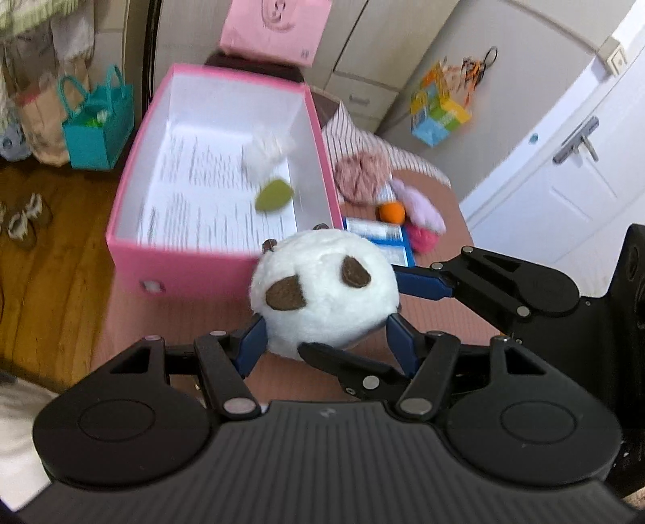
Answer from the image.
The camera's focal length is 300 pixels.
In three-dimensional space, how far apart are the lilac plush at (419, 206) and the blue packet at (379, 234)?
0.083 metres
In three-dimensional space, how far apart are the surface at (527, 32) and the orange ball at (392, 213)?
0.831 metres
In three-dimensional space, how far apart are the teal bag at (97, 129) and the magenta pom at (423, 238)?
0.947 metres
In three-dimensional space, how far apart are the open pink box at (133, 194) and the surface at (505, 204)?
1.046 metres
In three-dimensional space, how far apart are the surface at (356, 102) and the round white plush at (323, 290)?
1.293 metres
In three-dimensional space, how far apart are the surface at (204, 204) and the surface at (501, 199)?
0.918 metres
